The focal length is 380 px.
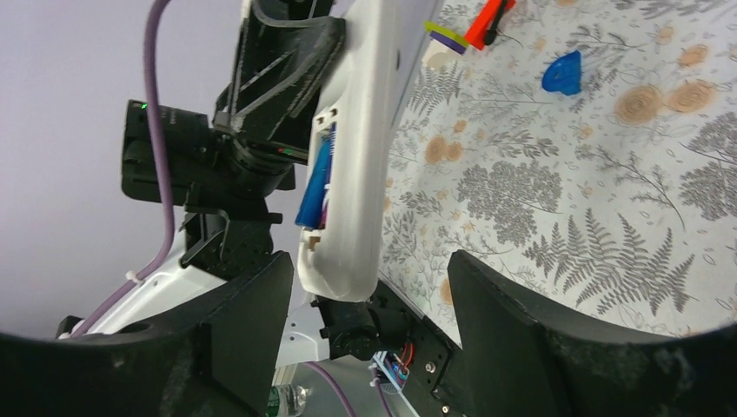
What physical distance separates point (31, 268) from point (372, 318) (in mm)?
539

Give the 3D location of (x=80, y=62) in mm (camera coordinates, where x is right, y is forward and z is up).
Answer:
(-406, 517, 210)

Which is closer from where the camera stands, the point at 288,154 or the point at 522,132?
the point at 288,154

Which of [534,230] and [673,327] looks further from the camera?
[534,230]

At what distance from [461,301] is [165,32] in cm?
61.5

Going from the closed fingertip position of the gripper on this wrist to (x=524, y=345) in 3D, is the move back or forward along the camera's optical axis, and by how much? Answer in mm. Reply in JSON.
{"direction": "back", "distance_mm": 73}

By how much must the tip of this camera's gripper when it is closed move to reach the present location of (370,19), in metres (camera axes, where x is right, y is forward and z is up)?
(0.000, 0.002, 0.096)

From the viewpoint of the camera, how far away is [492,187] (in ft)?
1.62

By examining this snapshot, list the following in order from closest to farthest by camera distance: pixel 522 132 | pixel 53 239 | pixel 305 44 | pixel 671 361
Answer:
1. pixel 671 361
2. pixel 305 44
3. pixel 522 132
4. pixel 53 239

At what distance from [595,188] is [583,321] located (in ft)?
1.20

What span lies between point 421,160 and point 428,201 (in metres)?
0.07

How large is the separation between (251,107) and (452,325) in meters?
0.42

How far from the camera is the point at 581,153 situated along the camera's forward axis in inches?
15.89

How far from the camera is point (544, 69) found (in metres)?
0.46

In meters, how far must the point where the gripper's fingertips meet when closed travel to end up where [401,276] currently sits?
0.47

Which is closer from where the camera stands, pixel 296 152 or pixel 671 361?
pixel 671 361

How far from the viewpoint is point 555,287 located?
402mm

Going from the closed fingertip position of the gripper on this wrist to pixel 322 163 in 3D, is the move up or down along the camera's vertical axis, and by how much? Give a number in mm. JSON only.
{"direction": "up", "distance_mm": 40}

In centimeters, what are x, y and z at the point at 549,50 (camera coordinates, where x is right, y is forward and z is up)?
(21.8, 45.7, 19.9)

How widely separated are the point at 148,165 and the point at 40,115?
40.7 centimetres

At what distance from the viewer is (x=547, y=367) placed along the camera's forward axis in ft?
0.22

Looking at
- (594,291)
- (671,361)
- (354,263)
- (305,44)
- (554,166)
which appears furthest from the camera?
(554,166)

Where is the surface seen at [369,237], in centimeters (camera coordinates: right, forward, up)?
(-0.1, 14.4, -1.0)

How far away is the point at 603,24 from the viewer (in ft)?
1.34

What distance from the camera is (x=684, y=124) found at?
333 millimetres

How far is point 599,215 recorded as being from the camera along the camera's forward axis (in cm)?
37.9

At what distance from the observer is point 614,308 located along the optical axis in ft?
1.16
